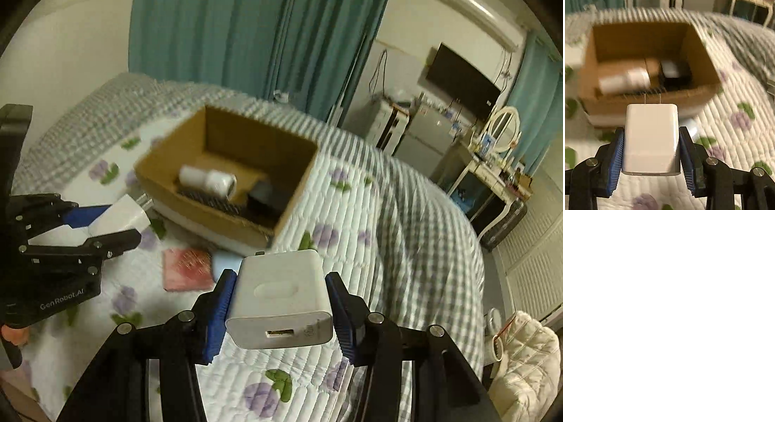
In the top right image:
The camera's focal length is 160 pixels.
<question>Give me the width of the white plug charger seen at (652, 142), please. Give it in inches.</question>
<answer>1.5</answer>
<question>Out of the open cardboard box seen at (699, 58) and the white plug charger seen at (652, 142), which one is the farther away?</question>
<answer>open cardboard box</answer>
